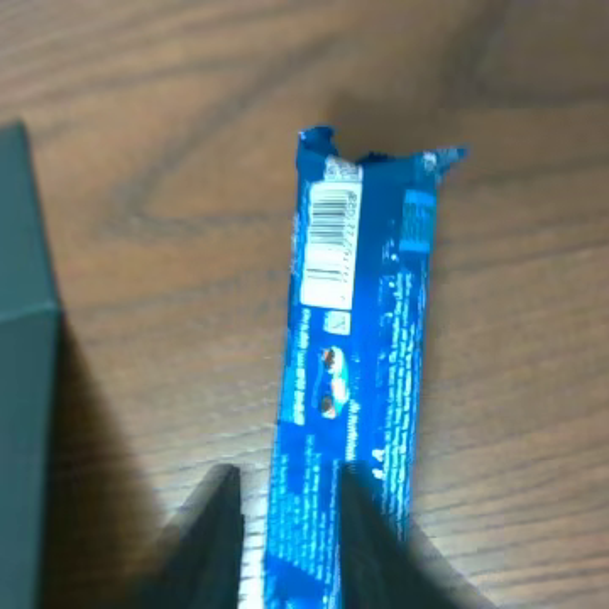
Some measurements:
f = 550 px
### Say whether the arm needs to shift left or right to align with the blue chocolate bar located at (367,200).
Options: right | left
right

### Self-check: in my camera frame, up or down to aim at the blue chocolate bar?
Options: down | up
up

